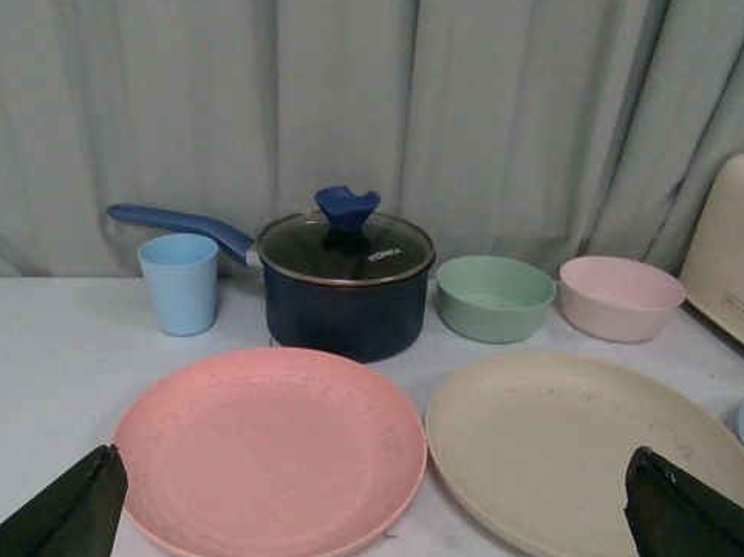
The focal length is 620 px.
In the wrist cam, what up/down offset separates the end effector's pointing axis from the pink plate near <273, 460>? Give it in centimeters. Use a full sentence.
In the tool frame, the pink plate near <273, 460>'s up/down displacement from the approach line is 25.8 cm down.
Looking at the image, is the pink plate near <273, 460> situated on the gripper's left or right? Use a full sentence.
Measured against the claw, the pink plate near <273, 460> lies left.
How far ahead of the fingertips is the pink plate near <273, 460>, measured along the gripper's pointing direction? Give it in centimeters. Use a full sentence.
Depth-wise, along the approach, the pink plate near <273, 460> lies in front of the fingers by 27.8 cm.
